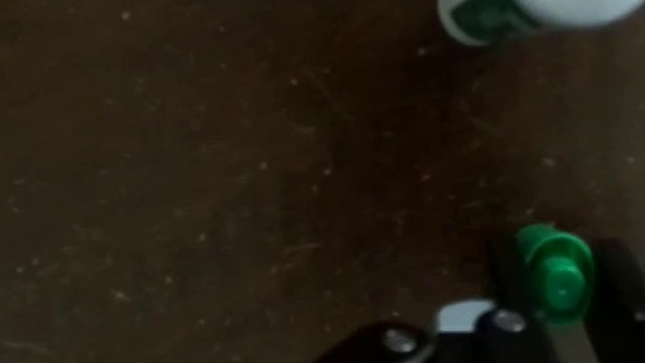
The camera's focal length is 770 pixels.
Pixel column 121, row 315 lies at roughly 19 cm from the camera.
Seen from the camera, the tiny green cap @ column 559, row 280 lies at a depth of 15 cm.
Between pixel column 329, row 324 and pixel column 537, row 257, the greater distance from the camera belongs to pixel column 329, row 324.
Looking through the camera, pixel column 345, row 17 is about 17 cm away.
